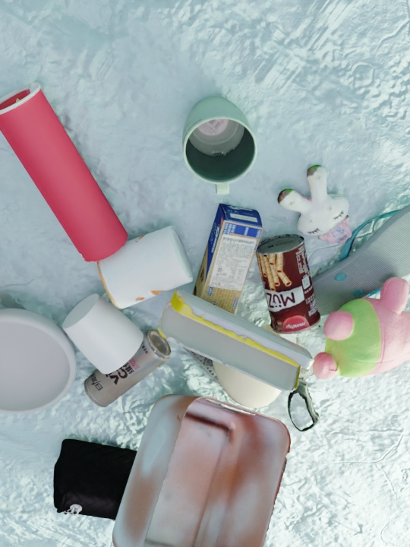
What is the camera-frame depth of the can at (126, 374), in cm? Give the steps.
Edge pixels: (88, 397), (166, 339)
True size across the line of sight: about 14.4 cm
Size in pixels = sqrt((166 - 88)^2 + (397 - 339)^2) = 97 px
Focal length: about 700 px
Depth = focal length * true size / size in pixels = 700 * 14.4 / 97 = 103.9 cm
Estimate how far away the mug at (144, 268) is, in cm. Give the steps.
Edge pixels: (102, 284), (184, 251)
True size across the line of sight: about 11.8 cm
Size in pixels = sqrt((184 - 102)^2 + (284 - 251)^2) = 88 px
Depth = focal length * true size / size in pixels = 700 * 11.8 / 88 = 93.9 cm
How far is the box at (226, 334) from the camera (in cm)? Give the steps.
Edge pixels: (163, 310), (300, 374)
True size across the line of sight: about 20.3 cm
Size in pixels = sqrt((300 - 163)^2 + (374 - 310)^2) = 151 px
Depth = focal length * true size / size in pixels = 700 * 20.3 / 151 = 94.1 cm
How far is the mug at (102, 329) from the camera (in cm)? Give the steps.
Edge pixels: (74, 306), (128, 361)
True size across the line of sight: about 10.9 cm
Size in pixels = sqrt((128 - 74)^2 + (361 - 306)^2) = 77 px
Depth = focal length * true size / size in pixels = 700 * 10.9 / 77 = 99.1 cm
